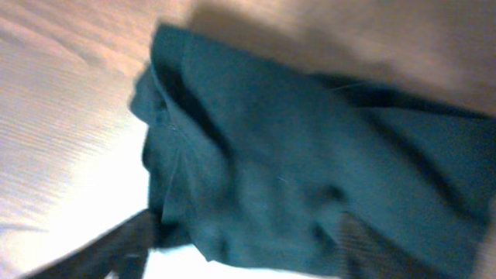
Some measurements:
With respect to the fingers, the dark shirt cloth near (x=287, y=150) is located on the right.
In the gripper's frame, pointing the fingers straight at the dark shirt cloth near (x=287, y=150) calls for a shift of 4 centimetres to the right and 3 centimetres down.
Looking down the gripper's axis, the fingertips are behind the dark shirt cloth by 13 centimetres.
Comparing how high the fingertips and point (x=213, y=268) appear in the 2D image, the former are higher.
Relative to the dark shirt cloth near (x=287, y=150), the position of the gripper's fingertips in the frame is lower.
